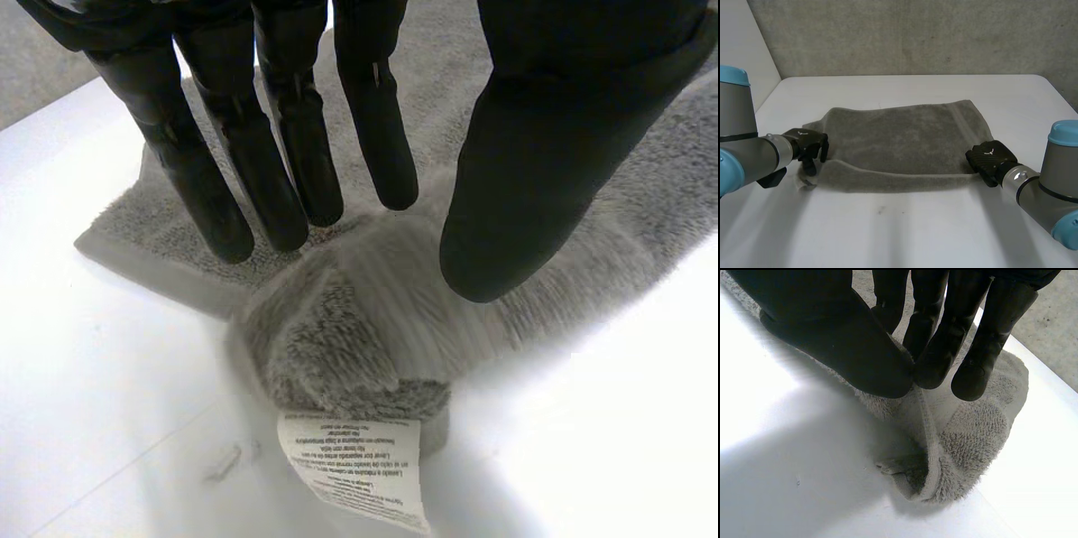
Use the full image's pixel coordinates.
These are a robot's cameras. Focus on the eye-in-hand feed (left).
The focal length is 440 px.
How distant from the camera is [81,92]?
21.17 inches

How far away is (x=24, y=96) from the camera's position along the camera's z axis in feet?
1.732

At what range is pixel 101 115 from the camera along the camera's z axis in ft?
1.581

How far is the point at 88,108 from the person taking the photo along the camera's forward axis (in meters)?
0.500

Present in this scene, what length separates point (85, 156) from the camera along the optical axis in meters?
0.431

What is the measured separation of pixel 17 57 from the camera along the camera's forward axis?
506 mm

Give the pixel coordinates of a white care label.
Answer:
(355, 467)

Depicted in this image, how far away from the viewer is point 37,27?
0.501 metres

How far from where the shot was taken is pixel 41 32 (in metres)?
0.504
